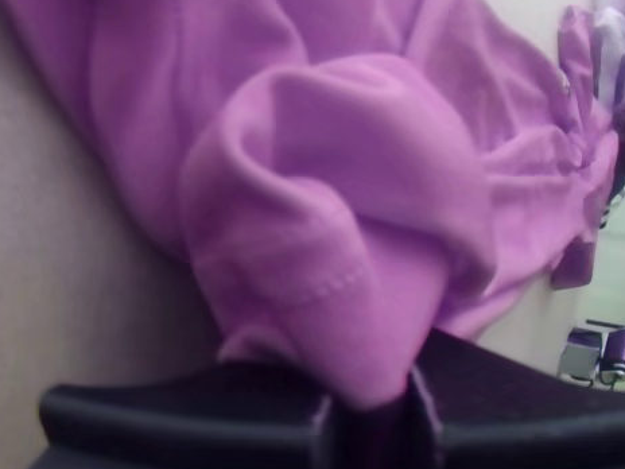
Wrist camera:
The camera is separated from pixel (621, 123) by 44.9 cm.
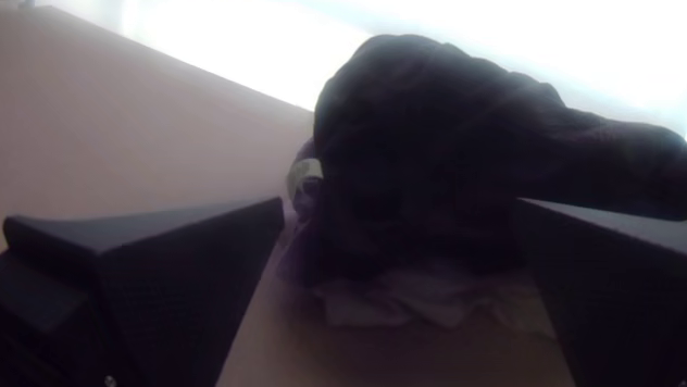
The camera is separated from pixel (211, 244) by 7.6 cm.
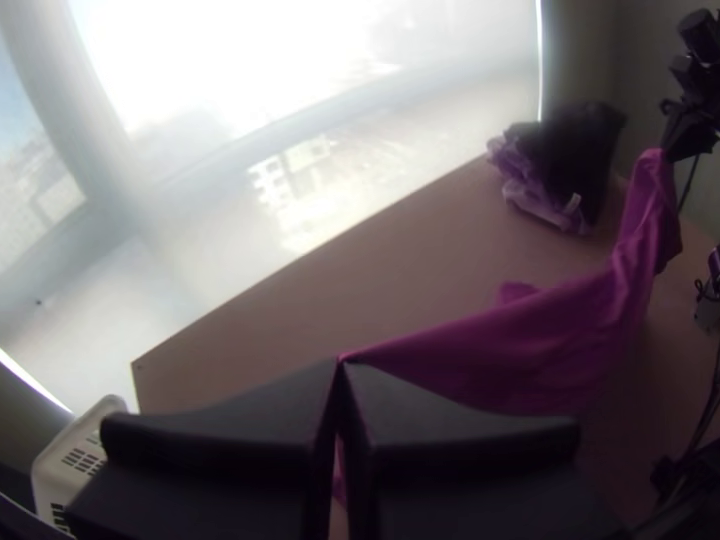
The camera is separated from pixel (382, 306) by 57.7 cm.
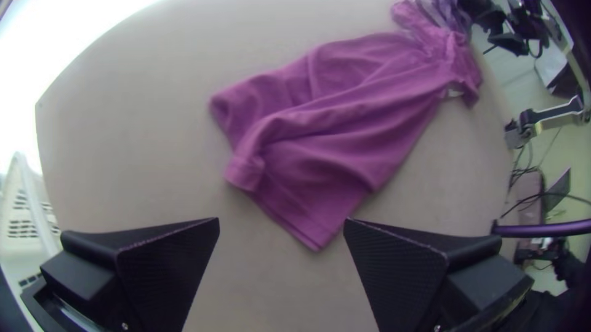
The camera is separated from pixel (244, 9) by 24.0 cm.
